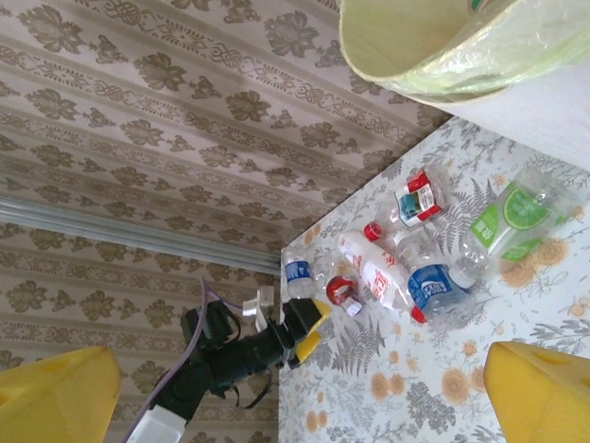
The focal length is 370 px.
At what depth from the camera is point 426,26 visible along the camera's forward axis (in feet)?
1.217

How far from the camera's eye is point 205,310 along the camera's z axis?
55.9 cm

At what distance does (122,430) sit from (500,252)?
0.779m

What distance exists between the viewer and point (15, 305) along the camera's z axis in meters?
0.750

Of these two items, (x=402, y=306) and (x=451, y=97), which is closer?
(x=451, y=97)

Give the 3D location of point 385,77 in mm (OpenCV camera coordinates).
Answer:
(67, -106, 271)

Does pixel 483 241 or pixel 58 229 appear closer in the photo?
pixel 483 241

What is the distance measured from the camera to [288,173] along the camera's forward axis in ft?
2.436

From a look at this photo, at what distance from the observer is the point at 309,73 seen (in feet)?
1.747

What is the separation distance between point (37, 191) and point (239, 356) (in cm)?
58.5

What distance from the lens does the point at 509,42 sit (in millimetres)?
186

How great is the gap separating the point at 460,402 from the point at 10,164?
2.823 ft

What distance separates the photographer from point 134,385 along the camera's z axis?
31.18 inches

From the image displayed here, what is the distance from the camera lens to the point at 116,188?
77.9 cm

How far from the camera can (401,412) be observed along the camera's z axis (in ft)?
1.783

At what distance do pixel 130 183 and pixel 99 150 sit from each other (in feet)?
0.343

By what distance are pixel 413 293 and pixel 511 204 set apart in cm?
17.1

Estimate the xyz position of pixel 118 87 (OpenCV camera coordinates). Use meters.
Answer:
(-0.264, -0.200, 0.550)

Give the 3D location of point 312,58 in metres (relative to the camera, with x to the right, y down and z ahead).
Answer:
(0.024, -0.226, 0.510)

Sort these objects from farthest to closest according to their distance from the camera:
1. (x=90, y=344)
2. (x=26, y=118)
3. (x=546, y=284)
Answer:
(x=90, y=344), (x=26, y=118), (x=546, y=284)

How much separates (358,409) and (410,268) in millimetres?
271

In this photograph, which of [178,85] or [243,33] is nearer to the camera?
[243,33]

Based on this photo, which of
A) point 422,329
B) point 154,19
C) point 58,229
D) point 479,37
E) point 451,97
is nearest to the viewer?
point 479,37
